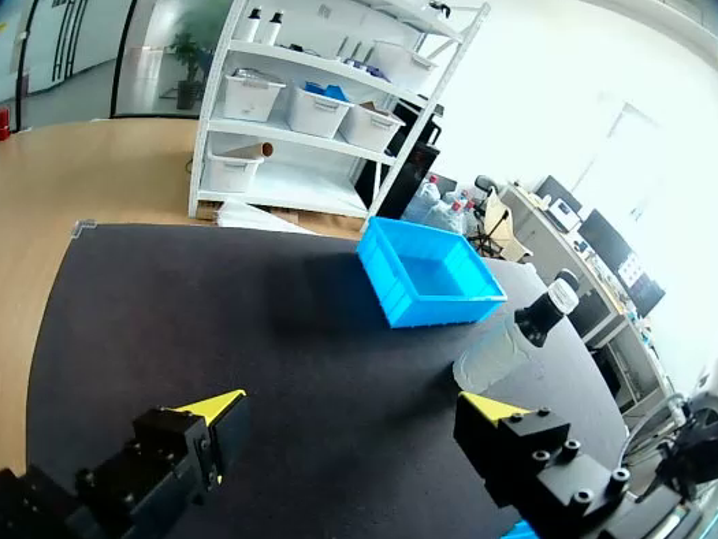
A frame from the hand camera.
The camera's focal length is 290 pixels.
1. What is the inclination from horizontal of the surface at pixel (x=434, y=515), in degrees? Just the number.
0
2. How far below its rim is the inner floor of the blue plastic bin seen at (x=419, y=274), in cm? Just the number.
6.7
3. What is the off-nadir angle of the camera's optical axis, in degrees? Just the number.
53
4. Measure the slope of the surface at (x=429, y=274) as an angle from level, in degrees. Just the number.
1
